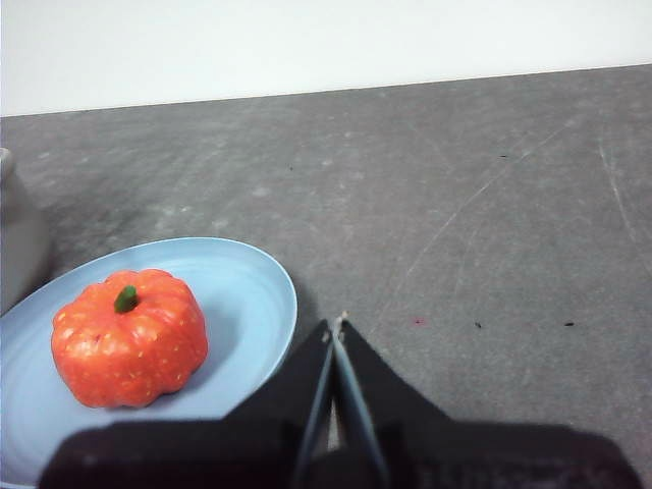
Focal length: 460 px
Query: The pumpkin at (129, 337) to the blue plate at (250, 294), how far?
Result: 10.4 cm
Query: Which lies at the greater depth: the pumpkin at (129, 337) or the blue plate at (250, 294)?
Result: the blue plate
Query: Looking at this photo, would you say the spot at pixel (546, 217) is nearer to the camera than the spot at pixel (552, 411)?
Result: no
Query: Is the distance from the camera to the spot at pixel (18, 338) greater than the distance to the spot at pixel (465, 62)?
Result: no
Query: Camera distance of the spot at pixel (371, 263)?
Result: 35.4 cm
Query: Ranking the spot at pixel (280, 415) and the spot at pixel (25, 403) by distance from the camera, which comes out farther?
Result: the spot at pixel (25, 403)
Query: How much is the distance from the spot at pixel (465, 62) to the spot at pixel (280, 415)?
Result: 72.8 cm
